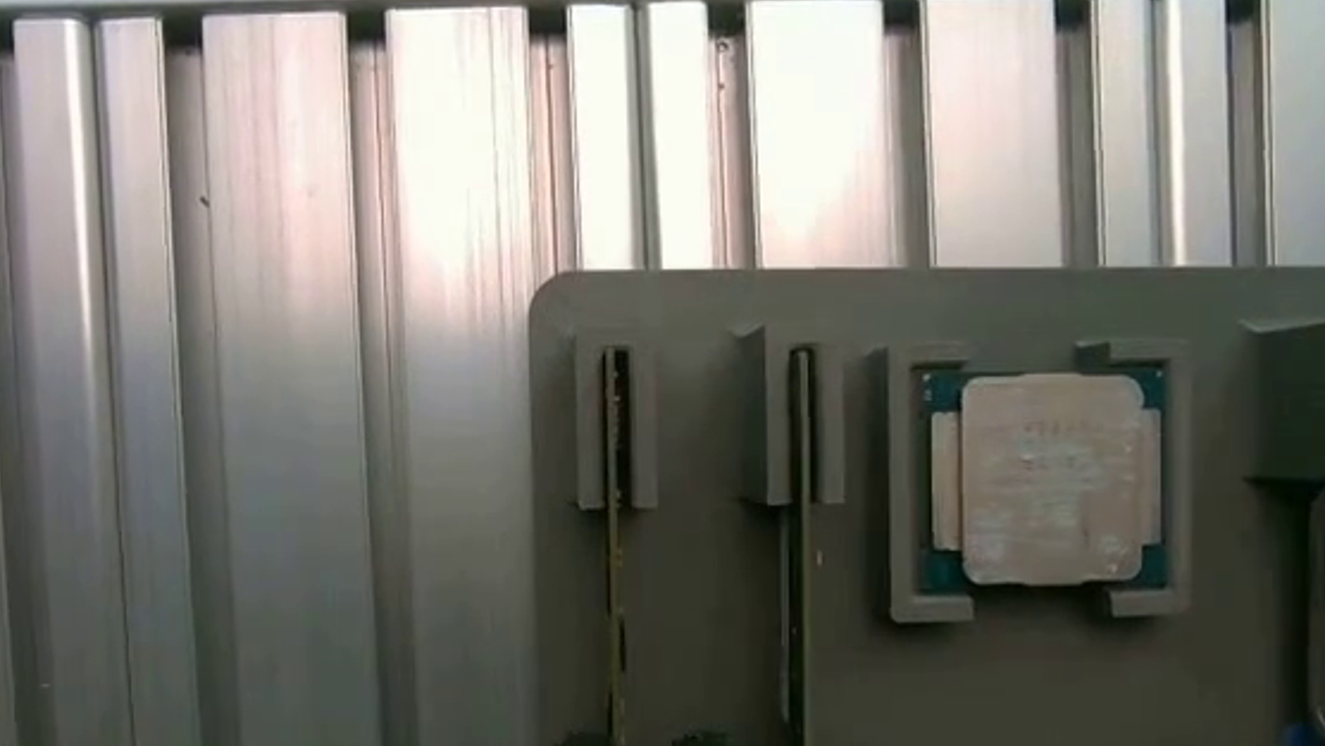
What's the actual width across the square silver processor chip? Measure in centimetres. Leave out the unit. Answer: 4.1
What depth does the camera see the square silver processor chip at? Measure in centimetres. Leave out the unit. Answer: 19.1
